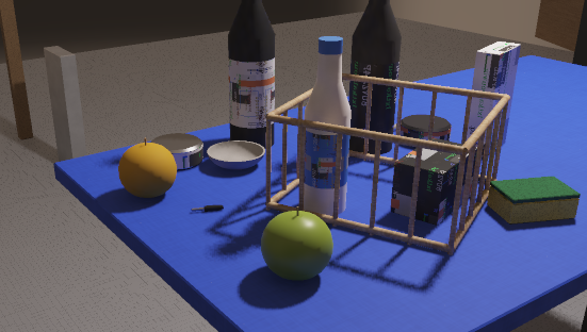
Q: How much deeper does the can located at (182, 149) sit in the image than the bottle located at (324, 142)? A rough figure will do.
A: 16 centimeters
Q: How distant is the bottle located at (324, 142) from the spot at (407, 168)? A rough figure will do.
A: 11 centimeters
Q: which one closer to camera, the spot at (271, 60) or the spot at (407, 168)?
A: The spot at (407, 168)
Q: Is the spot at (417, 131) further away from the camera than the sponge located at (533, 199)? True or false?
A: True
